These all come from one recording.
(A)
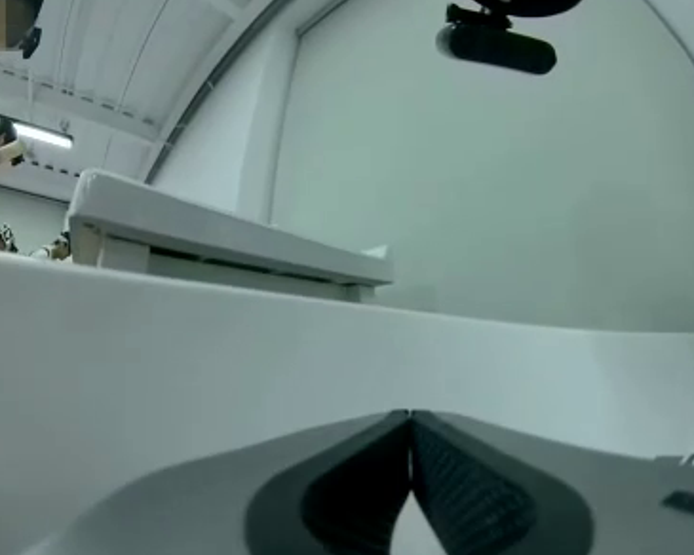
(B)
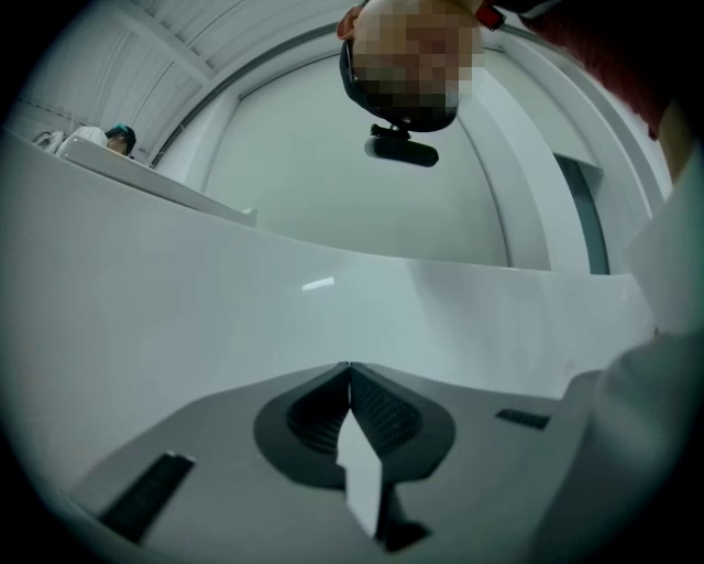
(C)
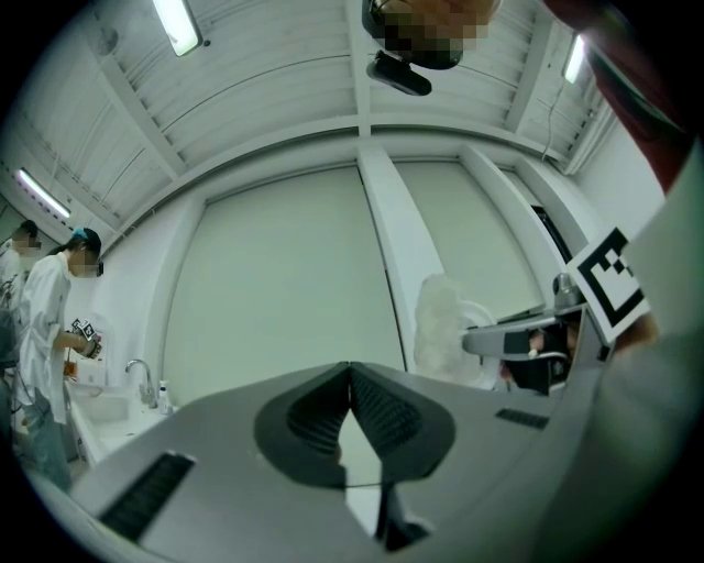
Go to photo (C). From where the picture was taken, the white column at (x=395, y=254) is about 75.6 cm away.
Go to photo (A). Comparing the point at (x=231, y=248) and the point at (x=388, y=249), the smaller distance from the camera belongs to the point at (x=231, y=248).
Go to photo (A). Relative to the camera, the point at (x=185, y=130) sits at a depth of 267.5 cm.
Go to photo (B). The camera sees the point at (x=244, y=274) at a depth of 23.5 cm.
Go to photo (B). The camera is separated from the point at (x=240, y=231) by 22.8 cm.
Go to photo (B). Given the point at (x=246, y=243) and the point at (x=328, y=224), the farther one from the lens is the point at (x=328, y=224).
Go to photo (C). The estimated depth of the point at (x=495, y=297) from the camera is 75.4 cm.
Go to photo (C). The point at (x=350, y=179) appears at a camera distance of 127.7 cm.
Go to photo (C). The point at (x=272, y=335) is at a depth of 76.8 cm.
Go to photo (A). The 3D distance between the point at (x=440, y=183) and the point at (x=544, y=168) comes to 27.8 cm.
